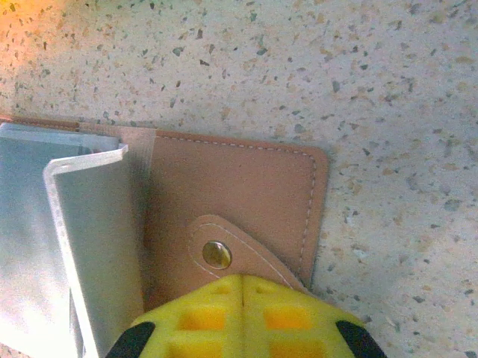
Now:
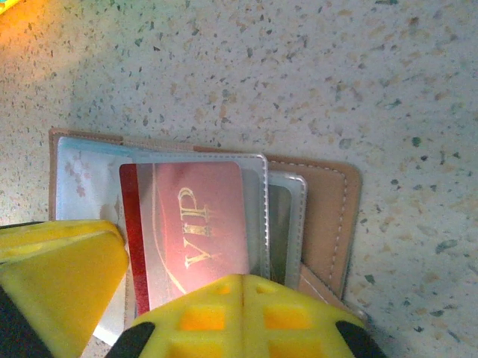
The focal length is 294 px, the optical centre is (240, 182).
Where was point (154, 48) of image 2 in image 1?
[201, 62]
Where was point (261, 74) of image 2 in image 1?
[350, 114]
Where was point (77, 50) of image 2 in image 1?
[84, 47]
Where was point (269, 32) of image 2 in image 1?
[363, 67]
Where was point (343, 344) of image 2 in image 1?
on the gripper
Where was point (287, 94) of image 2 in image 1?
[383, 141]
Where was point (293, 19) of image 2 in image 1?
[396, 57]
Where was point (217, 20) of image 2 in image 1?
[294, 42]
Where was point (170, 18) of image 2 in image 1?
[227, 29]
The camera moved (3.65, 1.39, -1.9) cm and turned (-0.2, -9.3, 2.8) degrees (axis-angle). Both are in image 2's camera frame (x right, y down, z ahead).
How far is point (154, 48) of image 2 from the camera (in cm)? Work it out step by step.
In image 1: (201, 62)
Lens distortion: small
With the camera's turn undone = (201, 62) rotated by (0.2, 9.3, -2.8) degrees = (243, 63)
Parallax in x = 243 − 154 = 89 px
Pixels from centre = 243 − 240 = 3 px
Depth = (focal length × move right − pixels from centre × move ahead) ÷ parallax = (294 × 3.65 − 3 × (-1.9)) ÷ 89 = (1073.1 − (-5.7)) ÷ 89 = 1078.8 ÷ 89 = 12.1 cm
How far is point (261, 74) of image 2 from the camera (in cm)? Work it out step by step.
In image 1: (350, 114)
Lens distortion: small
With the camera's turn undone = (350, 114) rotated by (0.2, 9.3, -2.8) degrees = (405, 101)
Parallax in x = 405 − 261 = 144 px
Pixels from centre = 405 − 240 = 165 px
Depth = (focal length × move right − pixels from centre × move ahead) ÷ parallax = (294 × 3.65 − 165 × (-1.9)) ÷ 144 = (1073.1 − (-313.5)) ÷ 144 = 1386.6 ÷ 144 = 9.6 cm
